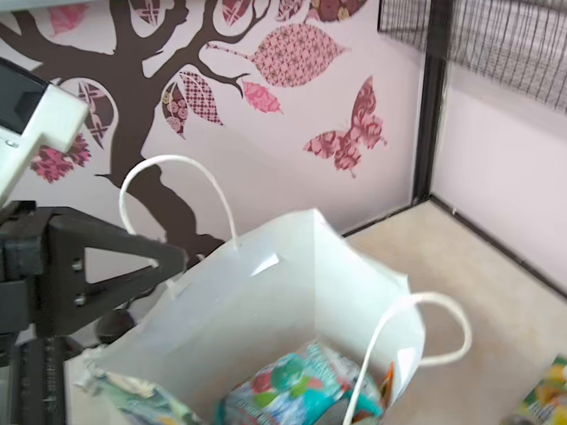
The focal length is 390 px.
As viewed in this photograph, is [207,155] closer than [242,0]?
No

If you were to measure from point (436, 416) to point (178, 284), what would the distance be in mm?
365

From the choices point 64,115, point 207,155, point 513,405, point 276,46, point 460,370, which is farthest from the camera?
point 207,155

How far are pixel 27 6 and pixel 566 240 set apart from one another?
78.0cm

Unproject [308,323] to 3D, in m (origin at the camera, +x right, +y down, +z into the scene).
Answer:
(0.031, 0.120, 0.444)

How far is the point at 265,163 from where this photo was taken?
27.17 inches

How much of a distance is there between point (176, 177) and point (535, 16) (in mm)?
590

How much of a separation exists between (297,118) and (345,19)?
0.17 metres

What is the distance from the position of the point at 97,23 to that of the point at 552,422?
699 mm

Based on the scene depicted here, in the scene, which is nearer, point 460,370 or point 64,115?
point 64,115

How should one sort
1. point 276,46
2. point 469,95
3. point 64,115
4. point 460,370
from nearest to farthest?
point 64,115
point 460,370
point 276,46
point 469,95

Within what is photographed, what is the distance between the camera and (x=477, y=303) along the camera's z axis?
58.5 cm

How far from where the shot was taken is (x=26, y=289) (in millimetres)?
233

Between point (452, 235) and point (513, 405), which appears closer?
point (513, 405)

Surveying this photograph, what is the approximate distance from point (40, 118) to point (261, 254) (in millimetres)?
186

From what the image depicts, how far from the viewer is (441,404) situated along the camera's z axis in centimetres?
47.4

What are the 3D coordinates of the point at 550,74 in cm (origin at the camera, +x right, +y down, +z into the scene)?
(40.0, -19.4, 51.8)

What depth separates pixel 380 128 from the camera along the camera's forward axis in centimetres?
75.3

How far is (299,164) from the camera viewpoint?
0.72m

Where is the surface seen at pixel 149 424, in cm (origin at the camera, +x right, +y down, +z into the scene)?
(-9.2, 14.2, 29.6)

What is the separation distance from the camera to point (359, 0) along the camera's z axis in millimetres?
613

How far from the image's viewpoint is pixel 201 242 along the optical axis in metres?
0.72

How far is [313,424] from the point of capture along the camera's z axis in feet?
0.96
